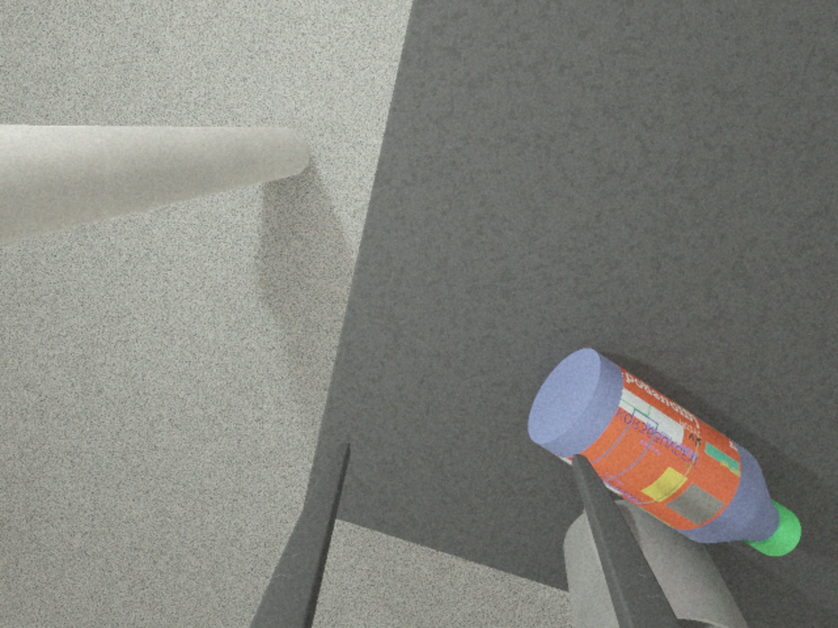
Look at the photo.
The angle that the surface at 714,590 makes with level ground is 89°.
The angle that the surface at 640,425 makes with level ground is 37°.
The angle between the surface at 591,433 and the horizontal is 5°.
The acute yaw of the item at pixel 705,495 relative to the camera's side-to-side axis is 32°.
